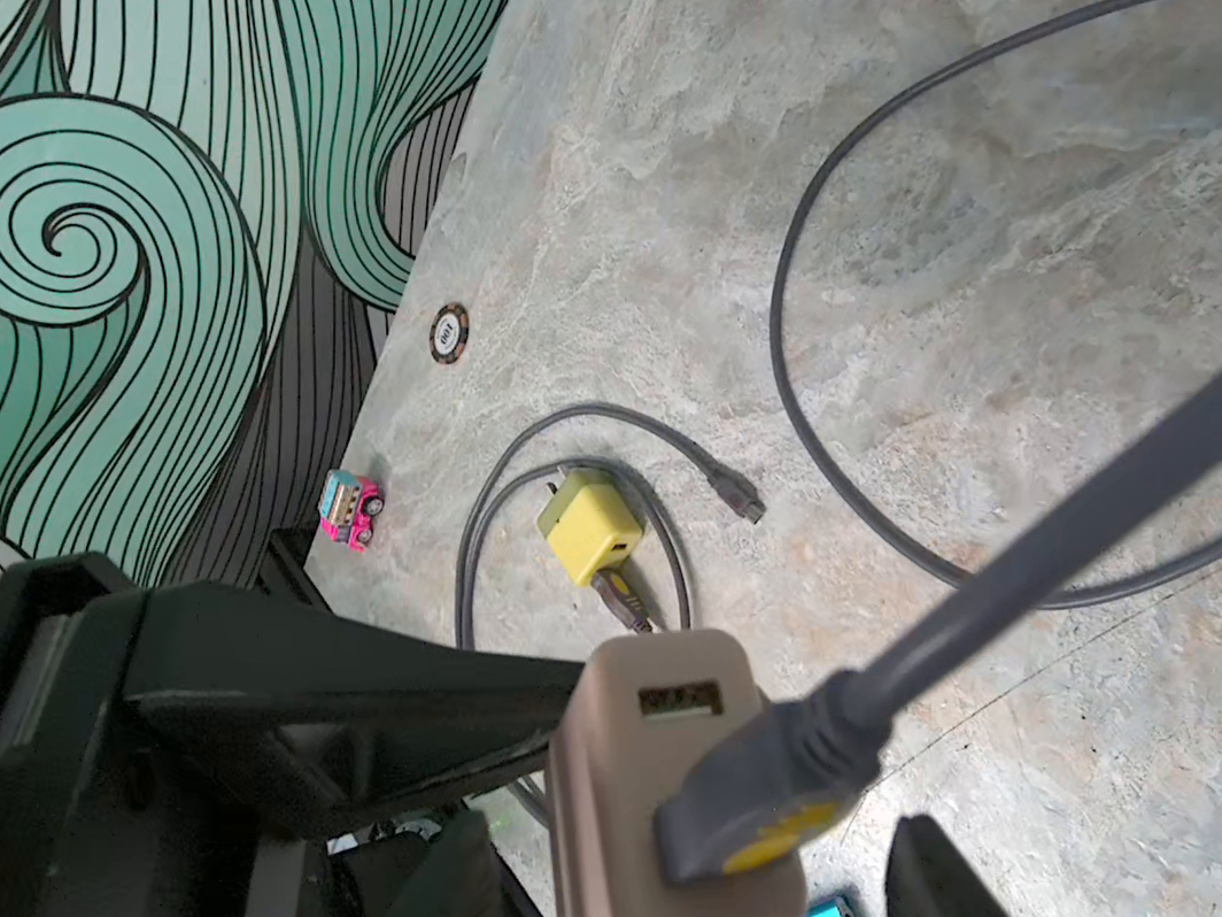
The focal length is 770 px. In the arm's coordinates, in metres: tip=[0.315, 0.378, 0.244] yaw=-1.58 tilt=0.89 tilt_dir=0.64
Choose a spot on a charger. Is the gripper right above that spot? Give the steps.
Charger: pixel (666, 810)
Spot straight below the gripper: (683, 860)
Error right in the image ≈ -0.002 m
Error up in the image ≈ 0.005 m
Image right, in the arm's axes = (cos(yaw), sin(yaw)) = (cos(-1.58), sin(-1.58)) = (-0.009, -1.000)
Image up, in the arm's axes = (-sin(yaw), cos(yaw)) = (1.000, -0.009)
Move = error right × image right + error up × image up = -0.002 × (-0.009, -1.000) + 0.005 × (1.000, -0.009) = (0.005, 0.002) m
Goal = tip + move = (0.315, 0.378) + (0.005, 0.002) = (0.320, 0.380) m
Length of the move = √(0.005² + 0.002²) = 0.005 m
Lined up (within 0.02 m)? 0.005 < 0.02, so yes
